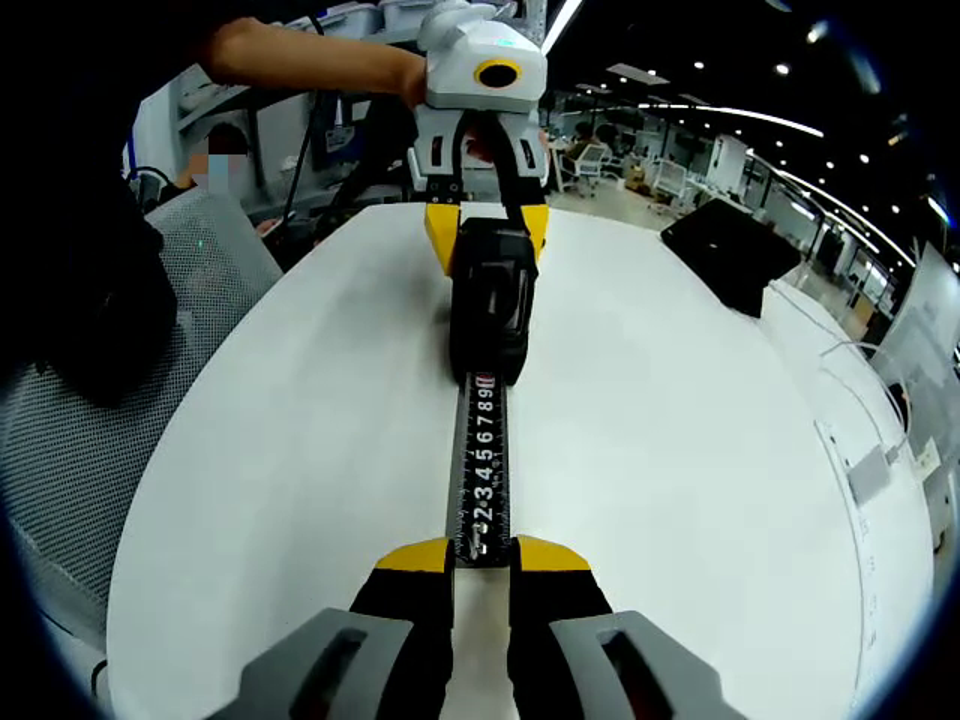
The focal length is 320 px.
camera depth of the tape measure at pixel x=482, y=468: 14 centimetres
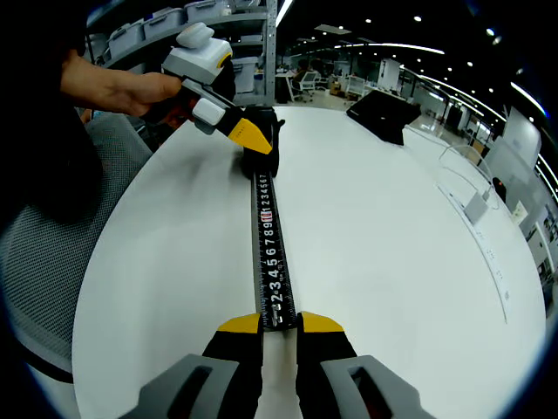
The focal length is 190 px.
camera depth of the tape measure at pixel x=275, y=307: 11 centimetres
